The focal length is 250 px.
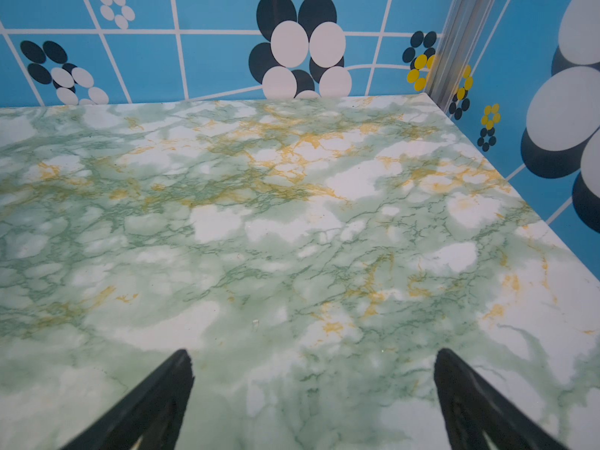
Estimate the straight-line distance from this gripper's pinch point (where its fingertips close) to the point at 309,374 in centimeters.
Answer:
6.9

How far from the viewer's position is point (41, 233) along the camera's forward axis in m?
0.214

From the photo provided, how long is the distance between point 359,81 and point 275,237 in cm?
32.5

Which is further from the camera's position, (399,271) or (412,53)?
(412,53)

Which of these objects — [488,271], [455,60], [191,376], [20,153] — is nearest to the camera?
[191,376]

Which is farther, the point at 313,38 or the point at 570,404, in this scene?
the point at 313,38

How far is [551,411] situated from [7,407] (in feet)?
0.997

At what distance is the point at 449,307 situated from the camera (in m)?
0.180

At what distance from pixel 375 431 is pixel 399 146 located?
0.268 metres

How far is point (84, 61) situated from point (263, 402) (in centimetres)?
44.9

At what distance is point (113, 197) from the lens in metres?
0.241

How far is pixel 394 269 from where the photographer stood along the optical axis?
199 mm

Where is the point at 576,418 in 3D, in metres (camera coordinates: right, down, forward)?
(0.159, 0.104, 0.141)

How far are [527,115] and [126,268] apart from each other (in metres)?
0.447

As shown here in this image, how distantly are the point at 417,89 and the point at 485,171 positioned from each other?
0.223m

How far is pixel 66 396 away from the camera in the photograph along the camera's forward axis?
14.7 cm

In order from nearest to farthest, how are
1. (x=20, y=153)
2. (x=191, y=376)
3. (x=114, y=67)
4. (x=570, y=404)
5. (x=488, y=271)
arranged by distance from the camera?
(x=191, y=376)
(x=570, y=404)
(x=488, y=271)
(x=20, y=153)
(x=114, y=67)

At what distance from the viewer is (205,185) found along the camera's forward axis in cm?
25.3

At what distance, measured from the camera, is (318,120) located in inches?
13.29

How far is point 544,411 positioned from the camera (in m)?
0.143

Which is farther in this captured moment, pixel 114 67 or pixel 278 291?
pixel 114 67

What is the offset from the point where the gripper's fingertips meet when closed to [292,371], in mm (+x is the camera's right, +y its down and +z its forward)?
(-6, 35, 59)

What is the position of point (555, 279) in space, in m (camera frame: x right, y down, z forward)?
(0.203, 0.041, 0.194)

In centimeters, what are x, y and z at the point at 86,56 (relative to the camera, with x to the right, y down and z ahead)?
(-28.4, -21.0, 34.1)

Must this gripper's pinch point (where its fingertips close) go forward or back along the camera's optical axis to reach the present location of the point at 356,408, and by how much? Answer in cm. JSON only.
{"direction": "forward", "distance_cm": 4.9}

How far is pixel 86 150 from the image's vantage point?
0.283m

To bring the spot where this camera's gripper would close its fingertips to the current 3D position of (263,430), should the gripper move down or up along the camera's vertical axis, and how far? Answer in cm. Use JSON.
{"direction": "down", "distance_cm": 5.5}
